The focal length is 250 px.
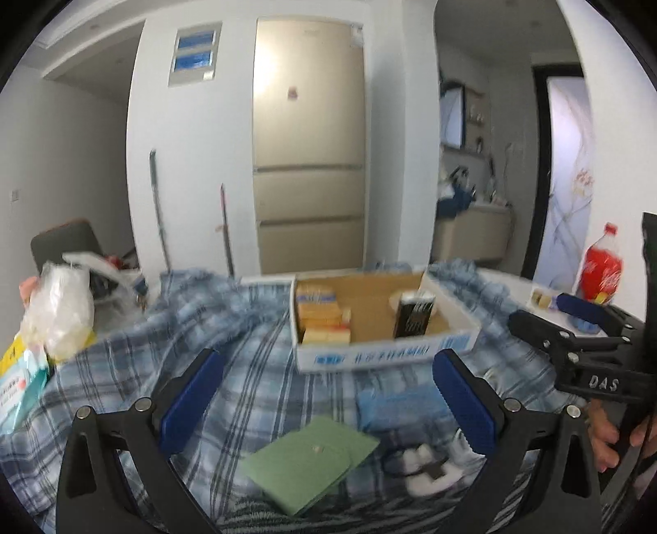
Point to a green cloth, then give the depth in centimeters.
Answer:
[312, 460], 15.9 centimeters

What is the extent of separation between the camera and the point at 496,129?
1615 millimetres

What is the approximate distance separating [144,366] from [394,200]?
143.3cm

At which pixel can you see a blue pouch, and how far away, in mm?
[394,405], 202 mm

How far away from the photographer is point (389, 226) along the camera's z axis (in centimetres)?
151.2

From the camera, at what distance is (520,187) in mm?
1546

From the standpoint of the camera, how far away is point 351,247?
126.1 centimetres

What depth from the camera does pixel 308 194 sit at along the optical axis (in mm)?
1108

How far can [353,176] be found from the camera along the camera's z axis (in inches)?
44.09

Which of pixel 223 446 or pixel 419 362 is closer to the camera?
pixel 223 446

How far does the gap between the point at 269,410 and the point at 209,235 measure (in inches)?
61.32

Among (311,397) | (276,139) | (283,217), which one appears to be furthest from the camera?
(283,217)

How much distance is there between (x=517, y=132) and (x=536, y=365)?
220.7 centimetres

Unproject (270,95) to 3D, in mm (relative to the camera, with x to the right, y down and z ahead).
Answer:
(-252, -798, 876)

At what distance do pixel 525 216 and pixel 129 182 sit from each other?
297.8 cm

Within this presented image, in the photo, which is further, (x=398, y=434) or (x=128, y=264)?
(x=128, y=264)

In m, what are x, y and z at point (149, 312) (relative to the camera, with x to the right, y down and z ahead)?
(-0.261, 0.052, 0.299)

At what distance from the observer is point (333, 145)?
1038mm

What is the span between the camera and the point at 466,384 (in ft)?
0.25
